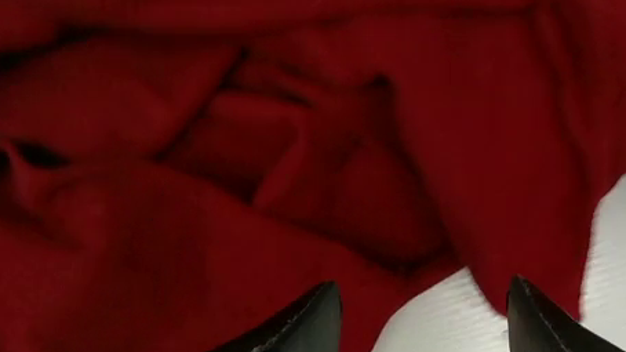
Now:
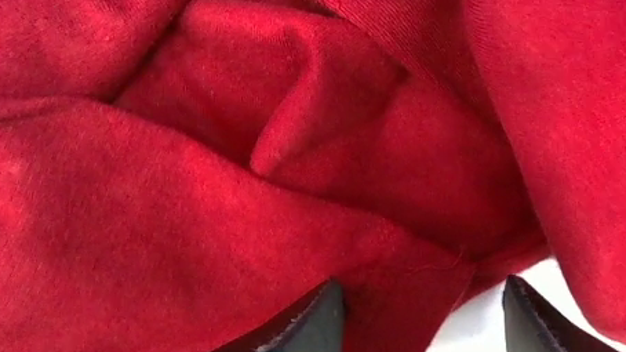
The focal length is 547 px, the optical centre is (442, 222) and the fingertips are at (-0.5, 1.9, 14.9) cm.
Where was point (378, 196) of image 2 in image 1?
[341, 228]
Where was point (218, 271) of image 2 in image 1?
[232, 279]
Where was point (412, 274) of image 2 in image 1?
[365, 284]
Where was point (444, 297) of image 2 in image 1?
[388, 302]
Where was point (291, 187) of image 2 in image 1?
[282, 220]
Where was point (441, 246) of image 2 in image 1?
[386, 263]
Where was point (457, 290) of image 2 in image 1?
[396, 296]
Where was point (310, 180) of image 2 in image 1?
[295, 215]
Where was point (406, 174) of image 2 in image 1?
[359, 213]
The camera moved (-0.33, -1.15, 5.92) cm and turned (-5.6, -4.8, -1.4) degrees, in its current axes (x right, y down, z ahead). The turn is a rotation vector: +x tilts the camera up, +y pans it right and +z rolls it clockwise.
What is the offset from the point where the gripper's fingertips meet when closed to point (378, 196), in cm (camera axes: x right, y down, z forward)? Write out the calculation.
In image 1: (341, 228)
Lens distortion: small
Without the rotation = (341, 228) rotated by (5.6, 4.8, 1.4) degrees = (388, 173)
Shift in y = 173 - 196 = -23 px
Pixels from centre = 173 - 222 = -49 px
Depth = (focal length * move down - pixels from centre * move ahead) / shift = (547 * (-1.15) - (-49) * 5.92) / (-23) = (-629.05 - (-290.08)) / (-23) = -338.97 / (-23) = 14.7 cm
Right of the camera = (x - centre x) * depth / focal length = (378 - 442) * 14.7 / 547 = -1.7 cm
Down from the camera = (y - centre y) * depth / focal length = (196 - 222) * 14.7 / 547 = -0.7 cm
Offset = (right, down, depth) - fingertips = (-1.7, -0.7, 14.7) - (-0.5, 1.9, 14.9) = (-1.2, -2.6, -0.2) cm
Between the fingers? no
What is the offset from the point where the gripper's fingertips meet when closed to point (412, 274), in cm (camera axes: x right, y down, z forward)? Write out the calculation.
In image 1: (365, 284)
Lens distortion: small
Without the rotation = (365, 284) rotated by (5.6, 4.8, 1.4) degrees = (411, 229)
Shift in y = 229 - 274 = -45 px
Pixels from centre = 229 - 222 = 7 px
Depth = (focal length * move down - pixels from centre * move ahead) / shift = (547 * (-1.15) - 7 * 5.92) / (-45) = (-629.05 - 41.44) / (-45) = -670.49 / (-45) = 14.9 cm
Right of the camera = (x - centre x) * depth / focal length = (412 - 442) * 14.9 / 547 = -0.8 cm
Down from the camera = (y - centre y) * depth / focal length = (274 - 222) * 14.9 / 547 = 1.4 cm
Offset = (right, down, depth) - fingertips = (-0.8, 1.4, 14.9) - (-0.5, 1.9, 14.9) = (-0.3, -0.5, 0.0) cm
Between the fingers? yes
